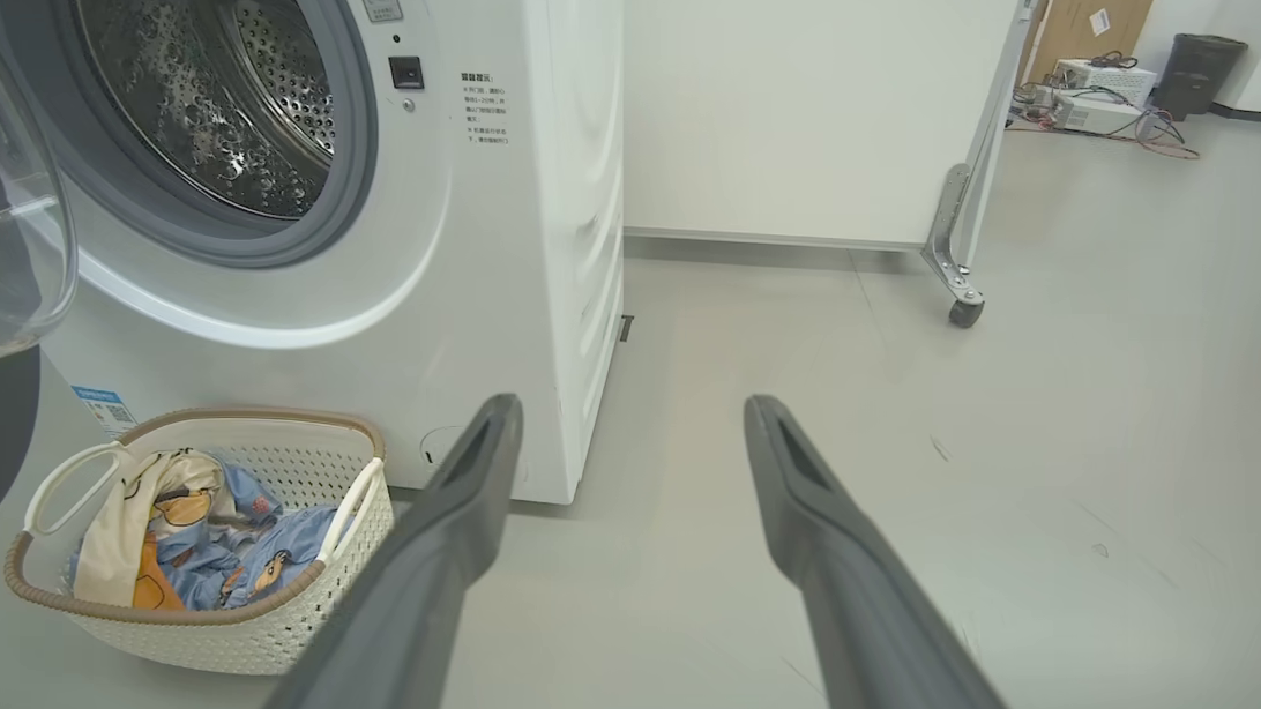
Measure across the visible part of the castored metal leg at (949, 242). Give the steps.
Actual size ≈ 24.6 cm
Endpoints: (944, 185), (958, 325)
Apparent size = √((958 - 944)² + (325 - 185)²) = 141 px
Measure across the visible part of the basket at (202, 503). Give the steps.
Actual size ≈ 24.8 cm
Endpoints: (185, 666), (213, 410)
Apparent size = √((213 - 185)² + (666 - 410)²) = 258 px
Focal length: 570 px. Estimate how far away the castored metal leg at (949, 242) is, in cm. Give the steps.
Depth = focal length × actual size / apparent size = 570 × 24.6 / 141 = 99.4 cm
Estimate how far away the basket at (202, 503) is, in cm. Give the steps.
Depth = focal length × actual size / apparent size = 570 × 24.8 / 258 = 54.8 cm
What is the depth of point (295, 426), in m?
0.572
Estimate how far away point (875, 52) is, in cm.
84.4
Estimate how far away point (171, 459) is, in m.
0.550
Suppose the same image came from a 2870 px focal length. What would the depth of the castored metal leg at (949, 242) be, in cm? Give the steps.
Depth = focal length × actual size / apparent size = 2870 × 24.6 / 141 = 500.7 cm
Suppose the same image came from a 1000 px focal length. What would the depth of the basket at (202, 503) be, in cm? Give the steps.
Depth = focal length × actual size / apparent size = 1000 × 24.8 / 258 = 96.1 cm
